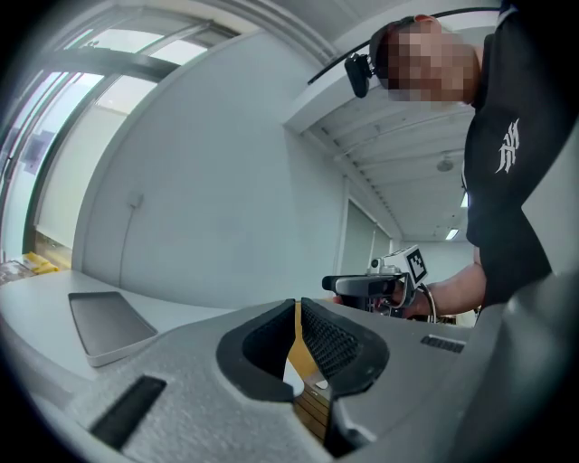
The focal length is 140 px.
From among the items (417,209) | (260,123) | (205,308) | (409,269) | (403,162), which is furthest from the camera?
(417,209)

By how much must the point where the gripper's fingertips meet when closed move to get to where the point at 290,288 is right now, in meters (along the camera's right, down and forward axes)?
(-0.013, 0.526, 1.200)

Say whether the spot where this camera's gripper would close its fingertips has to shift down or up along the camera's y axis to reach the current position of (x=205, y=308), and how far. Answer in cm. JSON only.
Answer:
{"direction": "down", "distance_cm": 46.0}

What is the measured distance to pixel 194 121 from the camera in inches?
29.06

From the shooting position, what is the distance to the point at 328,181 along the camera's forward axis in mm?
1754

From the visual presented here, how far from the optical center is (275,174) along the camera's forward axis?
1213 millimetres

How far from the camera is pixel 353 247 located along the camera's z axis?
257.9 centimetres

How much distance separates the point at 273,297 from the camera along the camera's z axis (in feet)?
3.856

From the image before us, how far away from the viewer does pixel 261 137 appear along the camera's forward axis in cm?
110.5

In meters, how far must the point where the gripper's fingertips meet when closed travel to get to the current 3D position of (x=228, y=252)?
0.954

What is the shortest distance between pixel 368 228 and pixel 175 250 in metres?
3.553

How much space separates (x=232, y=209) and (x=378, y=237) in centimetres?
403.9

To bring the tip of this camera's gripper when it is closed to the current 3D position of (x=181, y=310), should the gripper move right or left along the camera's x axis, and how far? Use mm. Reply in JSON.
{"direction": "left", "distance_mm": 635}

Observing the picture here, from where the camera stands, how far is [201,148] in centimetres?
79.7

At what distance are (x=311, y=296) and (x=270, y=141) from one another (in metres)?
1.723

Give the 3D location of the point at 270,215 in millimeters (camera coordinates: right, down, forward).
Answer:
(-178, -138, 1178)

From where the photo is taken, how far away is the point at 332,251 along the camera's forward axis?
1776 millimetres

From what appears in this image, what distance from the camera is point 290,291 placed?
1309mm

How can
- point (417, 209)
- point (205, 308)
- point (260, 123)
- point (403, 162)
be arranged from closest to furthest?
1. point (205, 308)
2. point (260, 123)
3. point (403, 162)
4. point (417, 209)

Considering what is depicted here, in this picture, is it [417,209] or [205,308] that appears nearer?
[205,308]

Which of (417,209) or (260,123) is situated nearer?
(260,123)

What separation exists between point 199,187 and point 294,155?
100.5 cm

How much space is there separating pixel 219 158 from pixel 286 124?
2.879 ft

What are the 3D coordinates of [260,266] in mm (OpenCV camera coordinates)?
(-259, 291, 1098)

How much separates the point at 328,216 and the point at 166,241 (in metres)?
1.676

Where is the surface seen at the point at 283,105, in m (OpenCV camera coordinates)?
(-0.091, -1.475, 1.258)

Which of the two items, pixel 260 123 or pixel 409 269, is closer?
pixel 409 269
